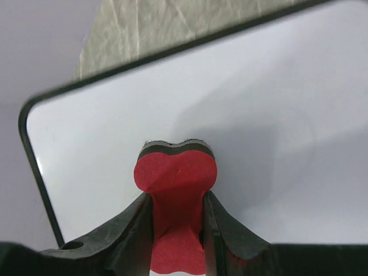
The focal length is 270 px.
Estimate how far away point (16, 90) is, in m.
0.526
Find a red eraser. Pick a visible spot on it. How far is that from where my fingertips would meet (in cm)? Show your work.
Where the fingertips would meet: pixel (178, 196), depth ≈ 14.9 cm
Red eraser: pixel (177, 178), depth ≈ 13.0 cm
Ahead = object depth - fingertip depth = 13.0 - 14.9 = -1.9 cm
Right of the fingertips ≈ 0.0 cm
Down from the fingertips ≈ -1.1 cm
Total distance = √(ahead² + right² + down²) = √((-1.9)² + 0.0² + (-1.1)²) = 2.2 cm
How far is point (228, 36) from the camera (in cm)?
13.5
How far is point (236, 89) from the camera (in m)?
0.139
